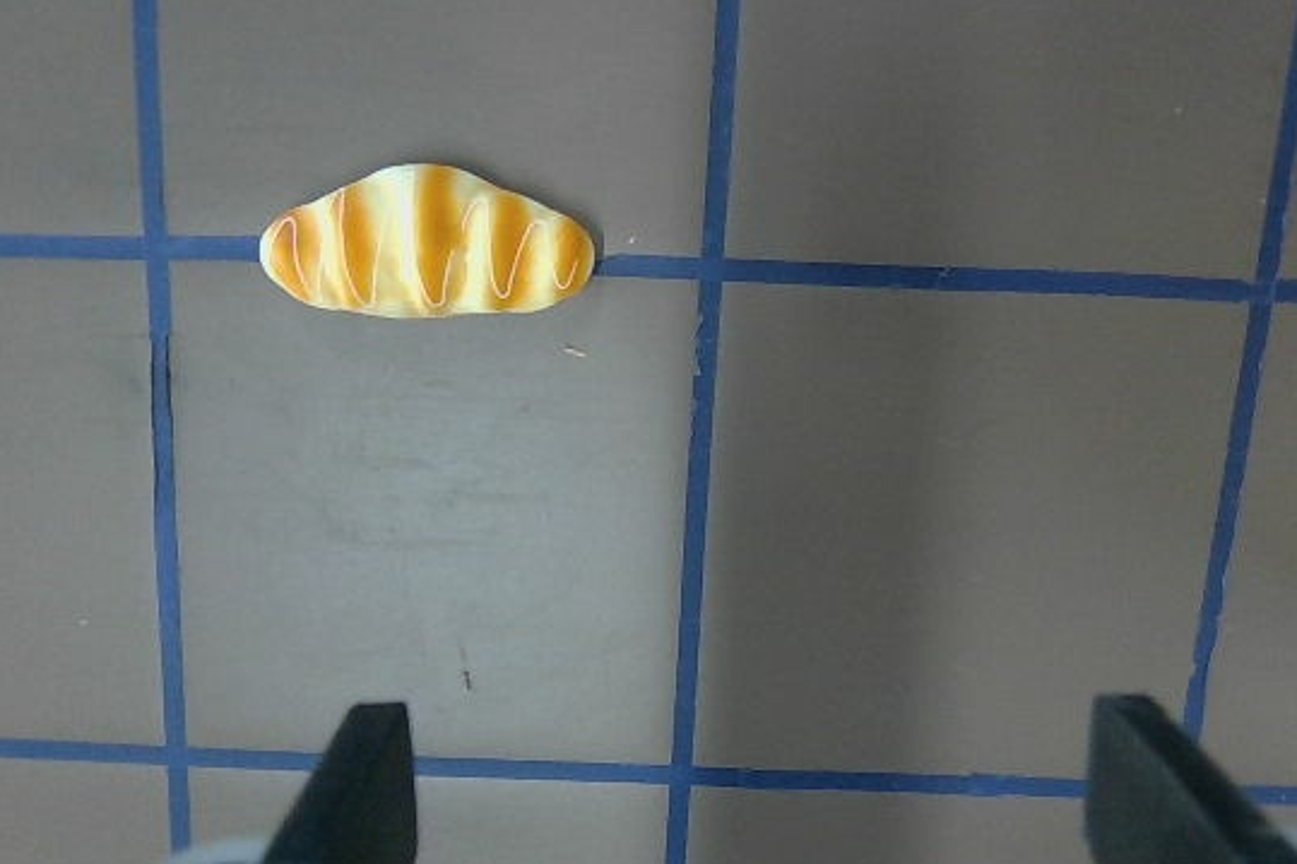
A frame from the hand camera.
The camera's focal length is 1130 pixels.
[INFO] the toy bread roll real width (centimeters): 6
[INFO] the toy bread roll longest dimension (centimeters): 13
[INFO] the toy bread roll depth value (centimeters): 44
